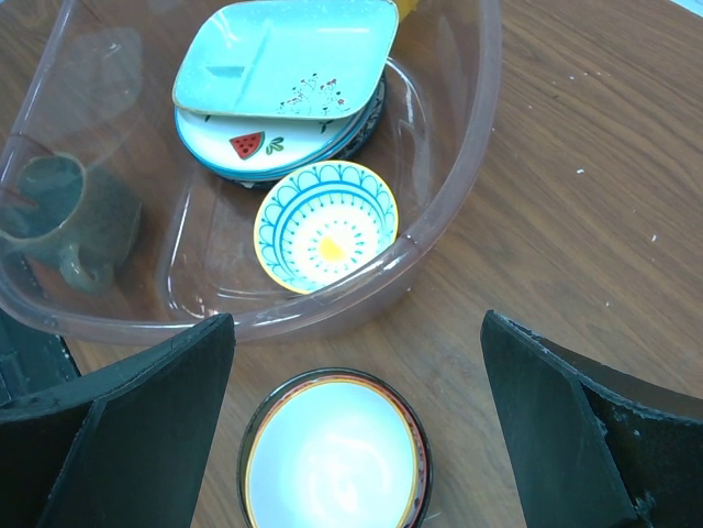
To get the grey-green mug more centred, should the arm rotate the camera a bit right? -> no
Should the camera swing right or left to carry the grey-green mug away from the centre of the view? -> right
